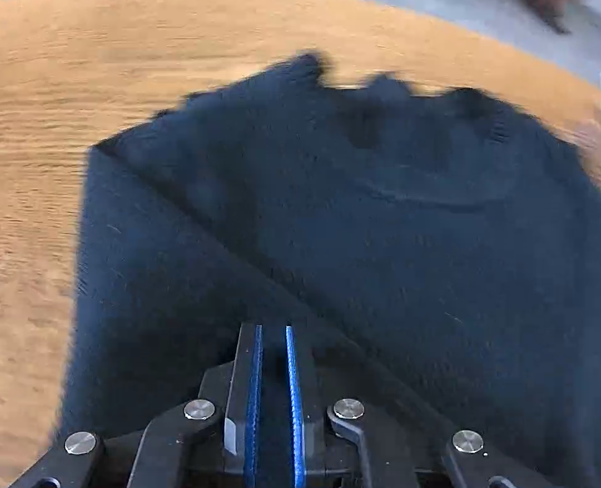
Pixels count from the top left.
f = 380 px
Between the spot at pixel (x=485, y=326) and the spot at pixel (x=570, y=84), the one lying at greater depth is the spot at pixel (x=570, y=84).
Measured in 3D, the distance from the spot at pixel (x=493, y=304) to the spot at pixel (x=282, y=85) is 7 inches.
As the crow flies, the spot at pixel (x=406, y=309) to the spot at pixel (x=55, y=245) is 7 inches.
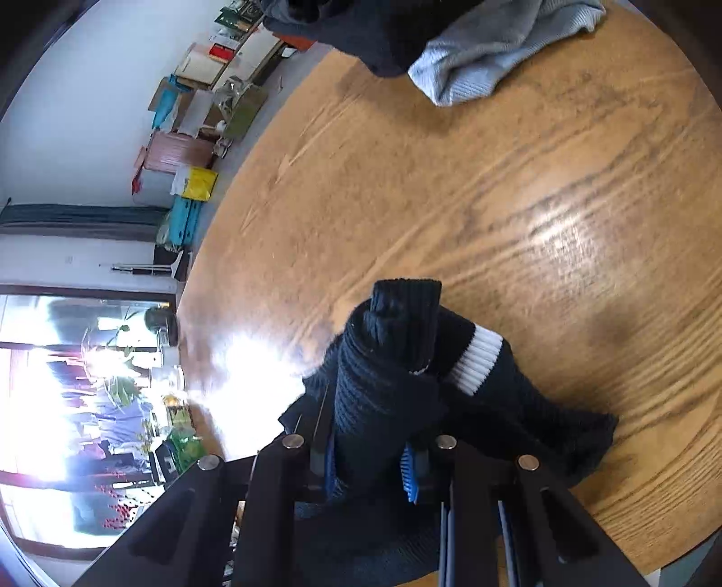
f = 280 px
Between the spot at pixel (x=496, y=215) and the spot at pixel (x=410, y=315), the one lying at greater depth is the spot at pixel (x=496, y=215).
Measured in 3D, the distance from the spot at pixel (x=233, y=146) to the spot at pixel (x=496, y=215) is 84 inches.
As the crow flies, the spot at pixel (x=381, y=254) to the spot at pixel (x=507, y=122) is 5 inches.
